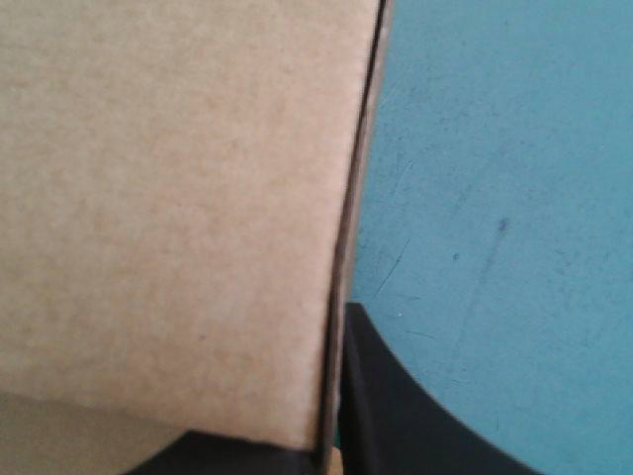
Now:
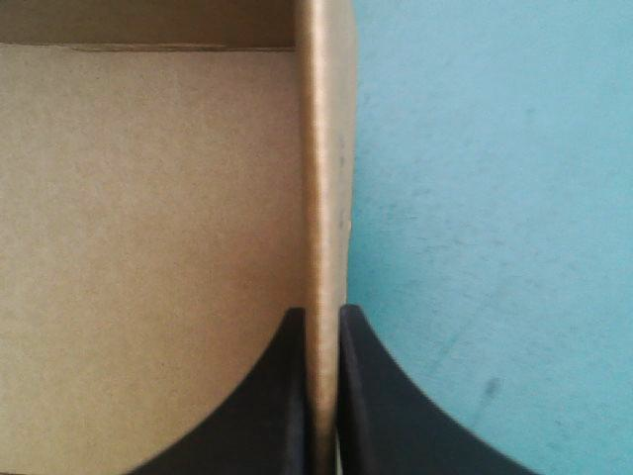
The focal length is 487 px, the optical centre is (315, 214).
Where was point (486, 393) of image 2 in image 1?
[498, 230]
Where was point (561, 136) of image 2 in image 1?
[533, 36]
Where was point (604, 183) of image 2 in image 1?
[569, 68]
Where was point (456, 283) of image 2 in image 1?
[467, 145]
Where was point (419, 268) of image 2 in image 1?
[437, 135]
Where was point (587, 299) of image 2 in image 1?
[568, 153]
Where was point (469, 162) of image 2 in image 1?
[468, 56]
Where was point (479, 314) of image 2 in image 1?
[486, 168]
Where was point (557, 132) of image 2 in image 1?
[530, 33]
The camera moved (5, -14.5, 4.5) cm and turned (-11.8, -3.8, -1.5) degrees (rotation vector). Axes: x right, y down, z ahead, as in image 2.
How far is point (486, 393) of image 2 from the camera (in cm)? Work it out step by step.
Same point in image 1: (498, 230)
Lens distortion: small
Corrected for the turn = (498, 230) rotated by (11.8, 3.8, 1.5) degrees = (540, 133)
Shift in y = 133 - 393 = -260 px
Pixels from centre = 133 - 214 = -81 px
Depth = (focal length * move down - pixels from centre * move ahead) / shift = (487 * (-14.5) - (-81) * 4.5) / (-260) = (-7061.5 - (-364.5)) / (-260) = -6697 / (-260) = 25.8 cm
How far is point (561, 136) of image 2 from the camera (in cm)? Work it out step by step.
Same point in image 1: (533, 36)
Lens distortion: small
Corrected for the turn = (533, 36) rotated by (11.8, 3.8, 1.5) degrees = (606, -91)
Shift in y = -91 - 136 = -227 px
Pixels from centre = -91 - 214 = -305 px
Depth = (focal length * move down - pixels from centre * move ahead) / shift = (487 * (-14.5) - (-305) * 4.5) / (-227) = (-7061.5 - (-1372.5)) / (-227) = -5689 / (-227) = 25.1 cm
